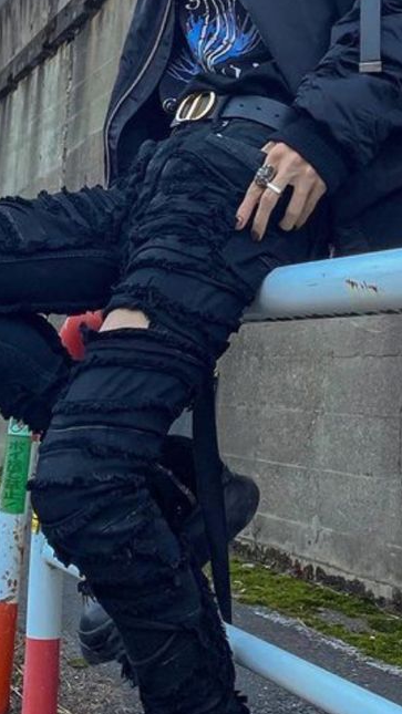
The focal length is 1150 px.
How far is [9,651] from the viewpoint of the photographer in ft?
7.74

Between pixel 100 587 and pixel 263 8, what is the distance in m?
0.84

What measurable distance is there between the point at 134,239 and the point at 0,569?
108 centimetres

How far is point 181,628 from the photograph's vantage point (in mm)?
1455

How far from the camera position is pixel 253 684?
2784 millimetres

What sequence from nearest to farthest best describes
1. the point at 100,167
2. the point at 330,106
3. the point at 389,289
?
the point at 389,289, the point at 330,106, the point at 100,167

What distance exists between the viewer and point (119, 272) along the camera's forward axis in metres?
1.80

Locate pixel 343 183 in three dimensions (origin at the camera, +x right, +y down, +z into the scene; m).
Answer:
(0.19, -0.23, 1.50)

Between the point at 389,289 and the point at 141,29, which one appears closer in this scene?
the point at 389,289

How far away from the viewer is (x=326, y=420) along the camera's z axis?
3.96m

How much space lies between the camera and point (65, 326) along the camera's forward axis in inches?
78.5

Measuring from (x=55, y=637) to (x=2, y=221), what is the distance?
0.81 metres

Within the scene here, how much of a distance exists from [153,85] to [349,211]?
560 mm

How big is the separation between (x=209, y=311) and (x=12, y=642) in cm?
121

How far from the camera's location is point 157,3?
6.59 feet

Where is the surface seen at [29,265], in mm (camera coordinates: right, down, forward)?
(-261, -140, 1739)

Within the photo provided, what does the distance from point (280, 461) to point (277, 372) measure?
328 mm

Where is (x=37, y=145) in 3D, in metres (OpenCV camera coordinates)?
(-1.14, -1.48, 7.98)

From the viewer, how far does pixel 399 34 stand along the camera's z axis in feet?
4.65

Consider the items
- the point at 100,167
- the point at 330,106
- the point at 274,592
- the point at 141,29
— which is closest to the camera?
the point at 330,106

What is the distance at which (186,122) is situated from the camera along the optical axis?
1704 millimetres

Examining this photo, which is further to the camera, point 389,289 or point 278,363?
point 278,363

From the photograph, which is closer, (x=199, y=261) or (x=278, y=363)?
(x=199, y=261)
